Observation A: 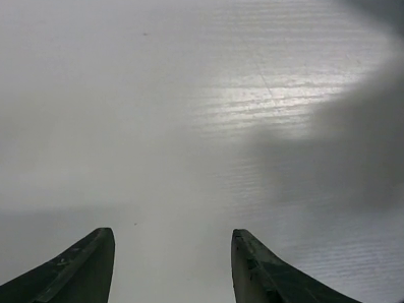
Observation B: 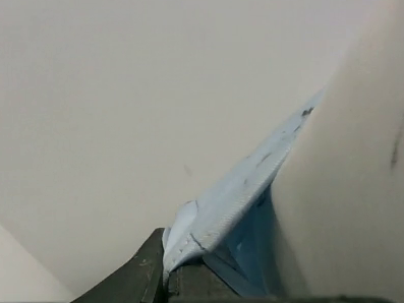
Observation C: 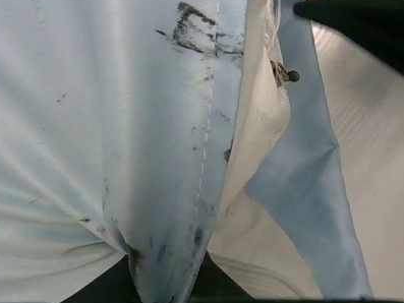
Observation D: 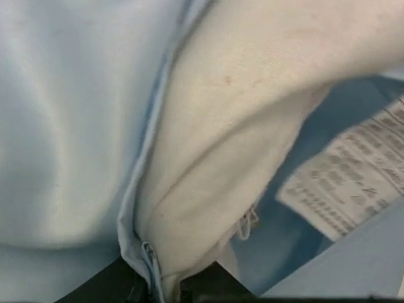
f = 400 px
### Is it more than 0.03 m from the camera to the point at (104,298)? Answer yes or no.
Yes

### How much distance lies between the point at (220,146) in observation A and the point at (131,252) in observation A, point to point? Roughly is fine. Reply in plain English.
I get 0.09 m.

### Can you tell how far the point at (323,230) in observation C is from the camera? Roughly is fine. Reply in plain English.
Maybe 0.30 m.

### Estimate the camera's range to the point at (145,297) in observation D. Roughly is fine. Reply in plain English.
Roughly 0.09 m.

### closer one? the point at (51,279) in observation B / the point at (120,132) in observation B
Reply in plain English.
Closer: the point at (120,132) in observation B

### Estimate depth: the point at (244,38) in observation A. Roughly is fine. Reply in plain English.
0.26 m from the camera.

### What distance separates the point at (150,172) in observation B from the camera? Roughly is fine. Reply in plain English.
Approximately 0.75 m.

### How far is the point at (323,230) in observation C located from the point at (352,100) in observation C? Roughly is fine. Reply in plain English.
It comes to 0.10 m.

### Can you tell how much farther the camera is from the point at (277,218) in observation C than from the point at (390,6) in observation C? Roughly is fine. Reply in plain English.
0.12 m farther.

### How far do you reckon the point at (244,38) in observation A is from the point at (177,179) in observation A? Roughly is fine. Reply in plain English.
approx 0.10 m

